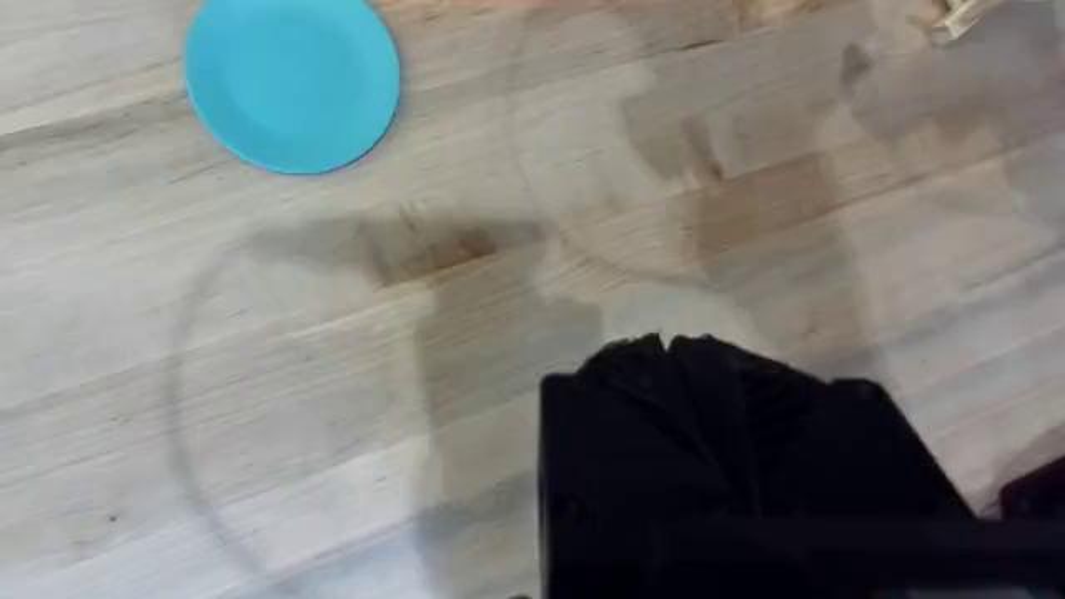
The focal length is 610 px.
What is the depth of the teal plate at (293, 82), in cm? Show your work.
Real span ≈ 11.3 cm
Opposite edges: (187, 87), (398, 87)
Apparent span = 398 − 187 = 211 px
Distance = focal length × real span / apparent span = 610 × 11.3 / 211 = 32.7 cm
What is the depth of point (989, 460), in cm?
46.3
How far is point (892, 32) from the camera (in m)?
0.44
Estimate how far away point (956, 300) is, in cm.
45.3
